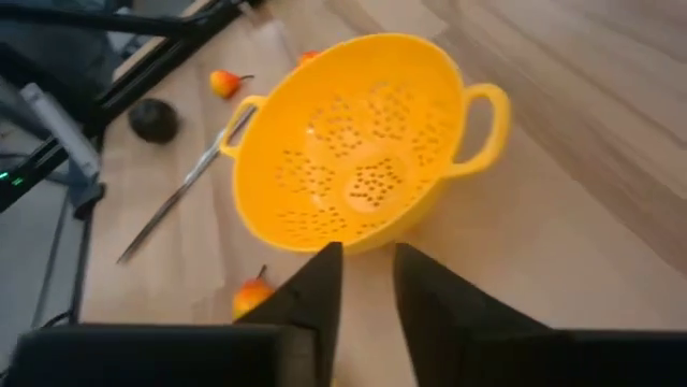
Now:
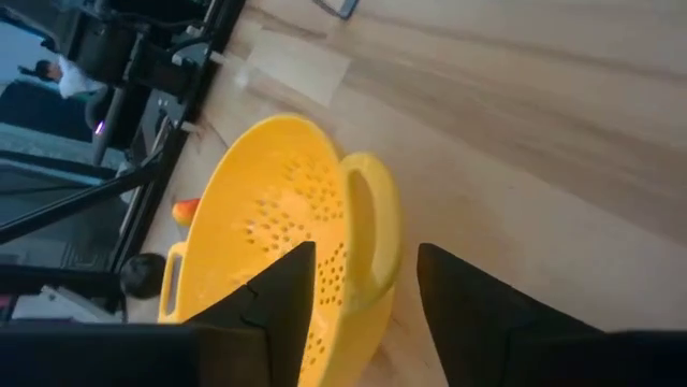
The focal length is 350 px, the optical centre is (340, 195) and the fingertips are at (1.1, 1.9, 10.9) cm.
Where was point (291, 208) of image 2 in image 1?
[358, 114]
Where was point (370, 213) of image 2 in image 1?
[481, 123]
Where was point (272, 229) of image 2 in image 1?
[331, 124]
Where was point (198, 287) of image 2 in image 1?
[260, 137]
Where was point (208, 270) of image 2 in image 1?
[272, 131]
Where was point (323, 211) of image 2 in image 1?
[384, 129]
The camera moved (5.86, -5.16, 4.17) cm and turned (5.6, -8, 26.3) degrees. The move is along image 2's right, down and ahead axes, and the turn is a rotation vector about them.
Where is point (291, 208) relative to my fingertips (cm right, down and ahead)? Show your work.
Match in image 1: (358, 114)
Lens distortion: small
With the camera's turn undone = (358, 114) rotated by (-5.6, 8, -26.3) degrees = (375, 137)
Parallax in x = 375 − 291 = 84 px
Pixels from centre = 375 − 340 = 35 px
Depth = (focal length × move right − pixels from centre × move ahead) ÷ parallax = (350 × 5.86 − 35 × 4.17) ÷ 84 = (2051 − 145.95) ÷ 84 = 1905.05 ÷ 84 = 22.7 cm
Right of the camera = (x − centre x) × depth ÷ focal length = (291 − 340) × 22.7 ÷ 350 = -3.2 cm
Down from the camera = (y − centre y) × depth ÷ focal length = (208 − 195) × 22.7 ÷ 350 = 0.8 cm
From the fingertips = (right, down, depth) − fingertips = (-3.2, 0.8, 22.7) − (1.1, 1.9, 10.9) = (-4.3, -1.1, 11.8) cm
Between the fingers? no
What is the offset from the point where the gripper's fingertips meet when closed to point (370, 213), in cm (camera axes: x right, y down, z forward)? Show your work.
Match in image 1: (481, 123)
Lens distortion: small
With the camera's turn undone = (481, 123) rotated by (-5.6, 8, -26.3) degrees = (494, 86)
Parallax in y = 86 − 213 = -127 px
Pixels from centre = 86 − 195 = -109 px
Depth = (focal length × move down − pixels from centre × move ahead) ÷ parallax = (350 × (-5.16) − (-109) × 4.17) ÷ (-127) = (-1806 − (-454.53)) ÷ (-127) = -1351.47 ÷ (-127) = 10.6 cm
Right of the camera = (x − centre x) × depth ÷ focal length = (370 − 340) × 10.6 ÷ 350 = 0.9 cm
Down from the camera = (y − centre y) × depth ÷ focal length = (213 − 195) × 10.6 ÷ 350 = 0.5 cm
From the fingertips = (right, down, depth) − fingertips = (0.9, 0.5, 10.6) − (1.1, 1.9, 10.9) = (-0.2, -1.4, -0.3) cm
Between the fingers? maybe
